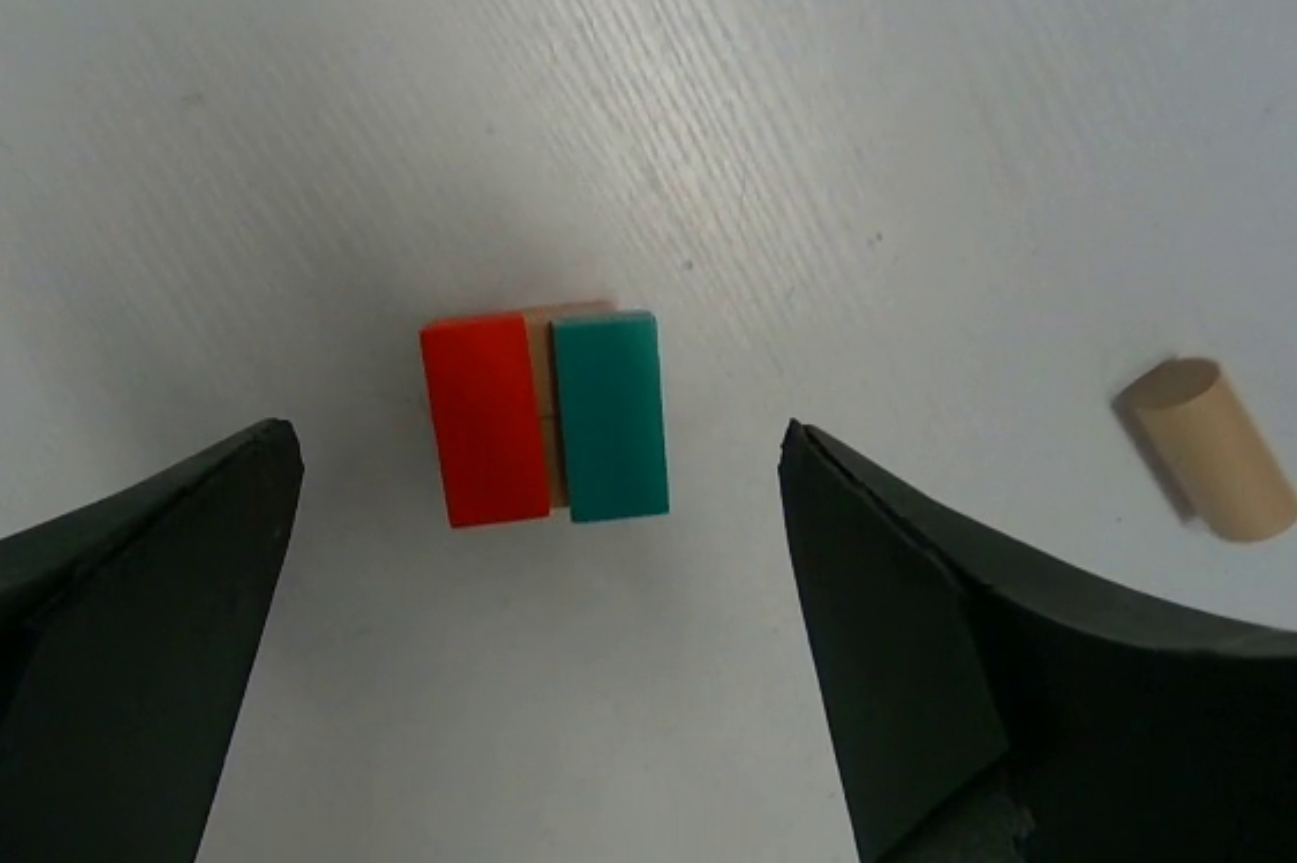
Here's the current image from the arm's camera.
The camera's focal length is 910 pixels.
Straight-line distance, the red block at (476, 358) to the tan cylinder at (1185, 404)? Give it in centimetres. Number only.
19
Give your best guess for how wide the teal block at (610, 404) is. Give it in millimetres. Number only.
24
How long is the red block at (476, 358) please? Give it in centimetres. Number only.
5
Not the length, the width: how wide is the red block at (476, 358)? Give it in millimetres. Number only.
25
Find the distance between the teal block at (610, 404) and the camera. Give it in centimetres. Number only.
22
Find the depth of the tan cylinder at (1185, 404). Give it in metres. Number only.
0.24
